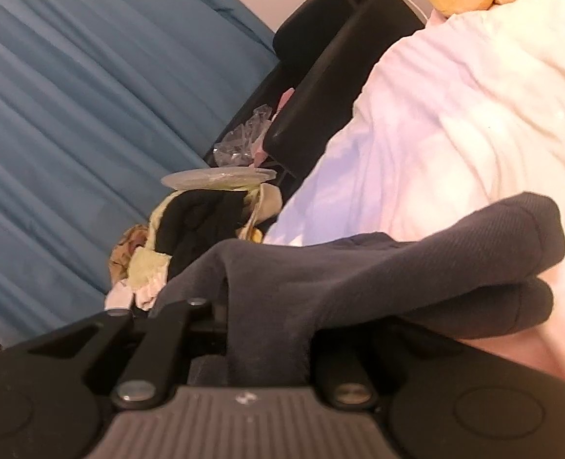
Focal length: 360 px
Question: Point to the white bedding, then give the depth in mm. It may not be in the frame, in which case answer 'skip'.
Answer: x=497, y=119, 266 mm

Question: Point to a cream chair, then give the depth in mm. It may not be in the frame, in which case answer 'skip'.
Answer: skip

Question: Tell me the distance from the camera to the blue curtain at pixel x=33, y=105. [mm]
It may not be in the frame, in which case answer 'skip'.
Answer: 1084 mm

